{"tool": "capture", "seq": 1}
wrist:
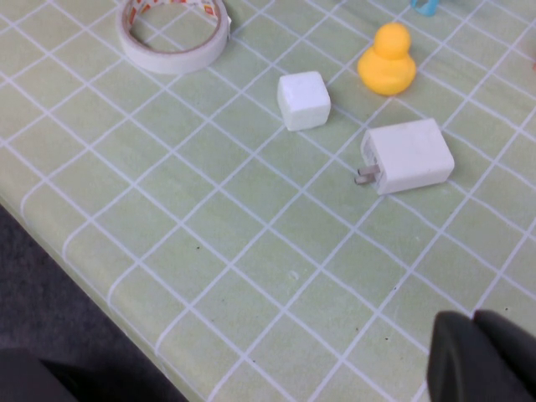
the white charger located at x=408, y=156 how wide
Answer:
2.4 inches
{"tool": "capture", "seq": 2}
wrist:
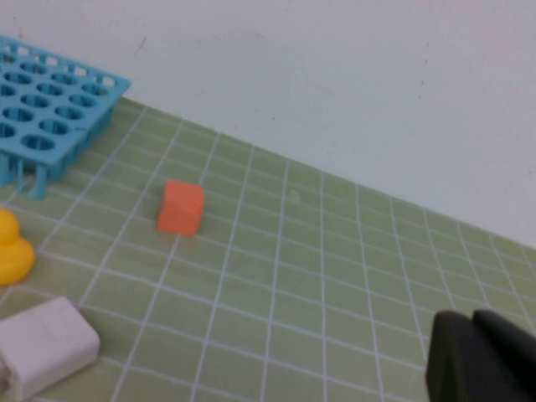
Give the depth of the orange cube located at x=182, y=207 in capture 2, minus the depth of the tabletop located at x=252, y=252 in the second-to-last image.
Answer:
4.2 inches
